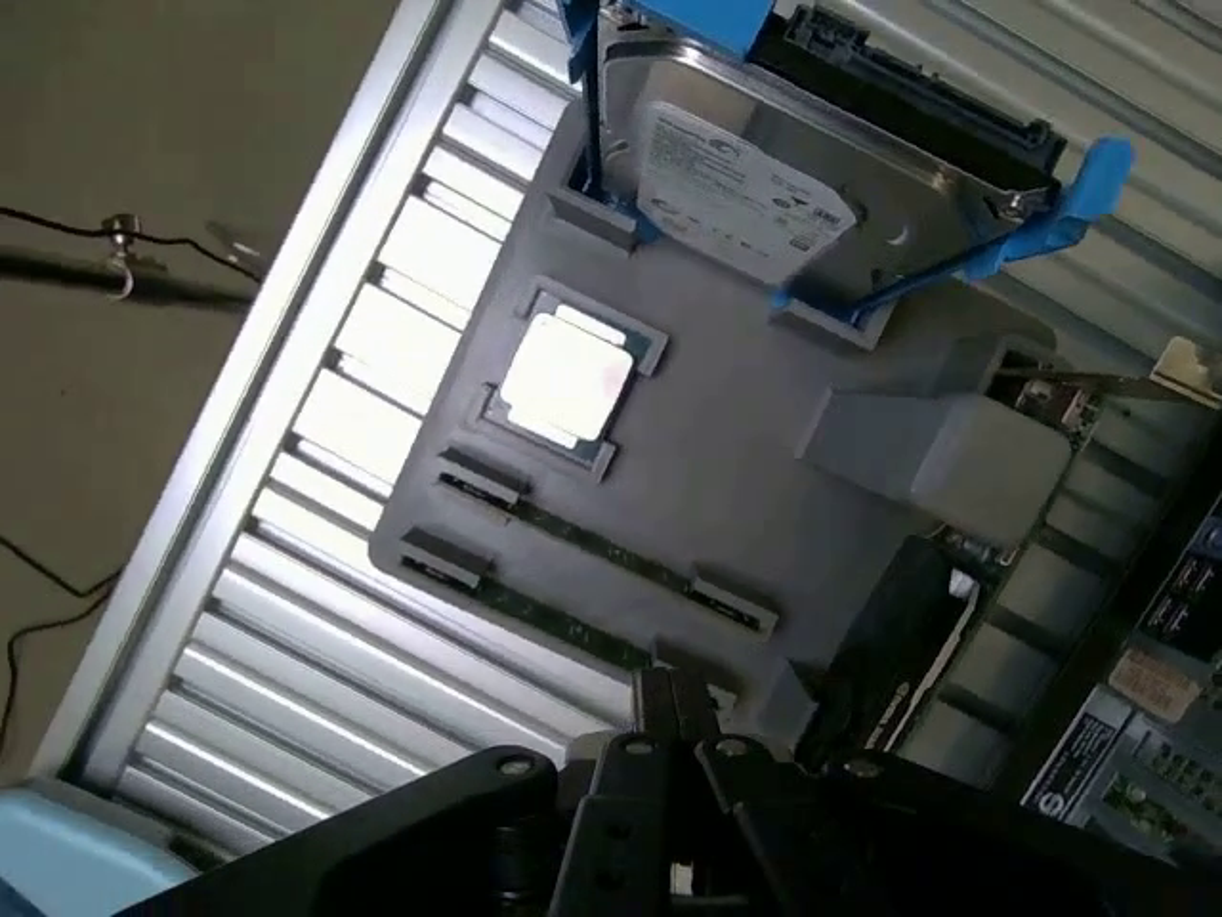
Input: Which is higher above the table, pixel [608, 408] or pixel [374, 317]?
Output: It's pixel [608, 408].
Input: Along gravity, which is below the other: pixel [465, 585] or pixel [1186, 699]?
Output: It's pixel [465, 585].
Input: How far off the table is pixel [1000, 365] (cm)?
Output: Its height is 4.6 cm.
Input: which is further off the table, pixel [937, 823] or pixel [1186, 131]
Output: It's pixel [937, 823].
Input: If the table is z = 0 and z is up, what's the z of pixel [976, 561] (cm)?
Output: It's 7.5 cm up.
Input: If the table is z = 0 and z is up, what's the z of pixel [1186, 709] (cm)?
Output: It's 5.8 cm up.
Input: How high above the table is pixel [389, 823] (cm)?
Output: It's 23.1 cm up.
